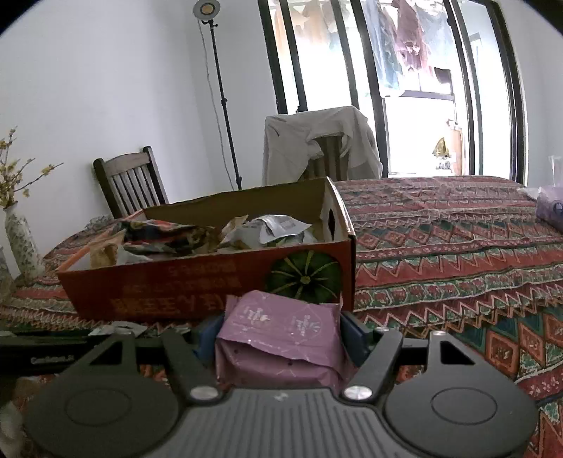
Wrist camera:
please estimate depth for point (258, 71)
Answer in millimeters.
About 1573 millimeters from the camera.

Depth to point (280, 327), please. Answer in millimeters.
Somewhere near 118 millimeters.

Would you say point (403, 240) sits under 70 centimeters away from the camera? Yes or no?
yes

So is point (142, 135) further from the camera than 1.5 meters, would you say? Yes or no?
no

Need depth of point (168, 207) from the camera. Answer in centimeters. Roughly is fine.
Maybe 41 centimeters.

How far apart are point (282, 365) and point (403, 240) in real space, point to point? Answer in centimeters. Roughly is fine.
That's roughly 26 centimeters.

